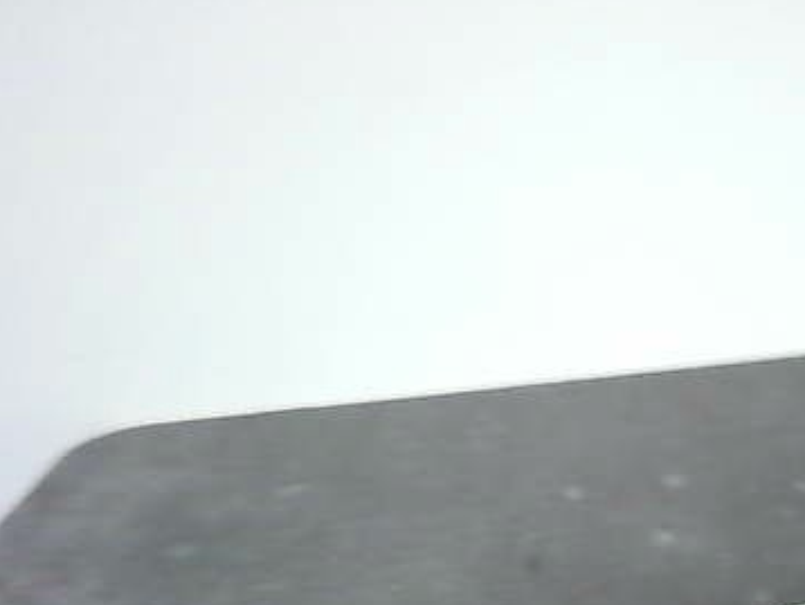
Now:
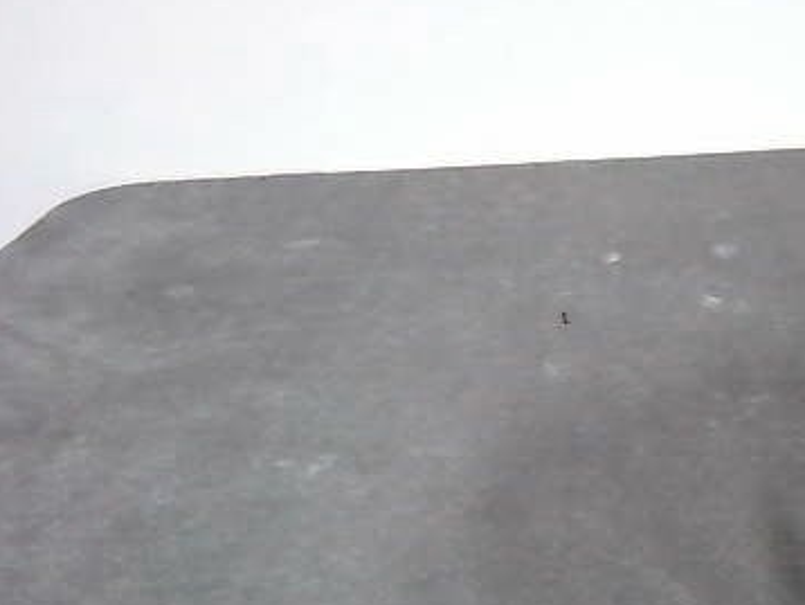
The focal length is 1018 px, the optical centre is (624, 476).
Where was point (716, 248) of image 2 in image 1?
[667, 479]
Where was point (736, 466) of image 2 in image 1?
out of view
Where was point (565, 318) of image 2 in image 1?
[533, 564]
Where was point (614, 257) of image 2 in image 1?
[577, 493]
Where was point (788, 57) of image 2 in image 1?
[724, 287]
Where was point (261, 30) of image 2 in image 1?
[250, 291]
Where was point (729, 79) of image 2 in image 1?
[673, 308]
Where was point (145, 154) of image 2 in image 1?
[143, 401]
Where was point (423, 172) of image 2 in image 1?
[400, 402]
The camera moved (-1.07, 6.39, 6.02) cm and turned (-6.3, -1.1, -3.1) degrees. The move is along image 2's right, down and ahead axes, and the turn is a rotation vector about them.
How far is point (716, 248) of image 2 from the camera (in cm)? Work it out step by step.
In image 1: (667, 479)
Lens distortion: small
With the camera's turn undone = (667, 479) rotated by (6.3, 1.1, 3.1) degrees = (690, 370)
Shift in y = 370 − 248 = 122 px
Pixels from centre = 370 − 476 = -106 px
Depth = (focal length × move down − pixels from centre × move ahead) ÷ shift = (1018 × 6.39 − (-106) × 6.02) ÷ 122 = (6505.02 − (-638.12)) ÷ 122 = 7143.14 ÷ 122 = 58.6 cm
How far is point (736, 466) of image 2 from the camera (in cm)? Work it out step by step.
In image 1: out of view, so can't triangulate
Estimated depth ≈ 39.3 cm
